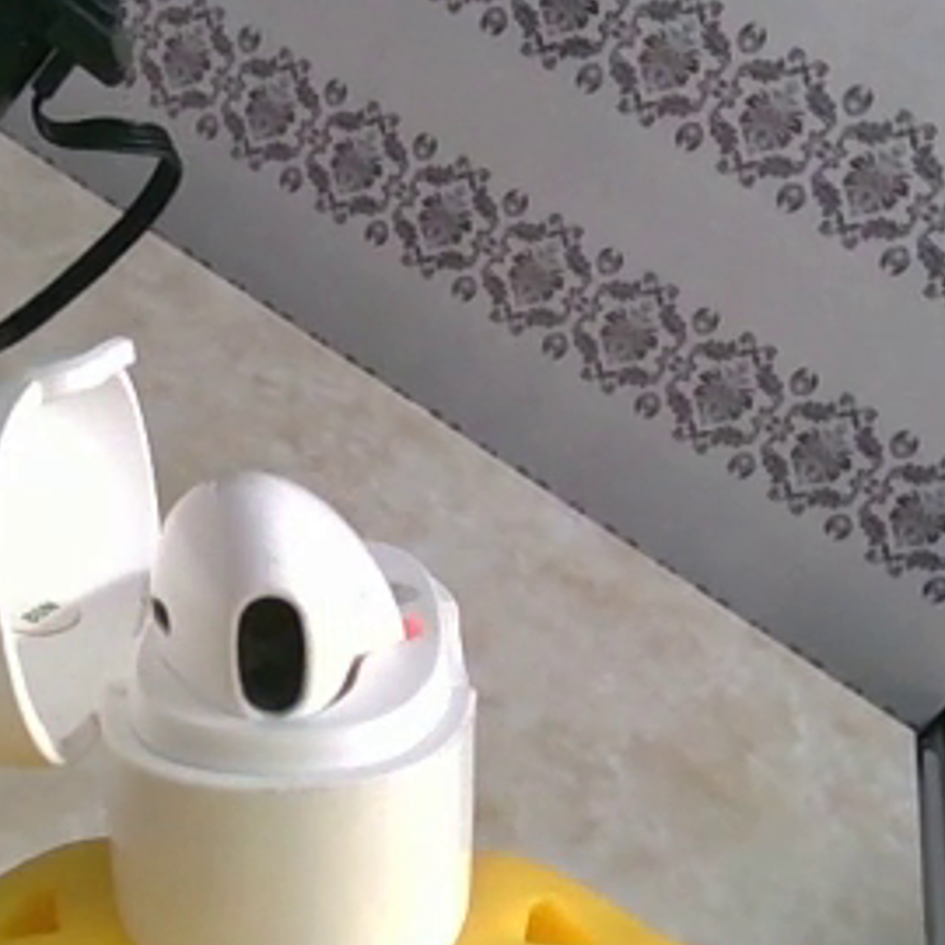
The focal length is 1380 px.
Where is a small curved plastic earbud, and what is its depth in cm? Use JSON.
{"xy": [271, 596], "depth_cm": 7.0}
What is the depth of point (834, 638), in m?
0.750
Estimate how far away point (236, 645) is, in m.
0.071
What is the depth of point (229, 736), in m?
0.070
